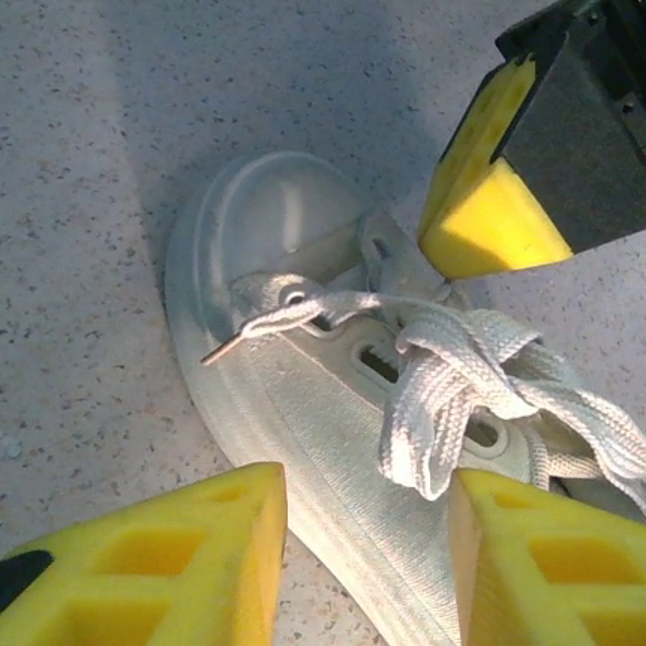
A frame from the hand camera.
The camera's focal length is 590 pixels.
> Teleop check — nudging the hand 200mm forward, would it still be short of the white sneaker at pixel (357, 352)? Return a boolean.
false
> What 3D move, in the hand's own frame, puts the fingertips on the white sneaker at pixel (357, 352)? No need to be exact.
left 4mm, then down 31mm, then forward 89mm
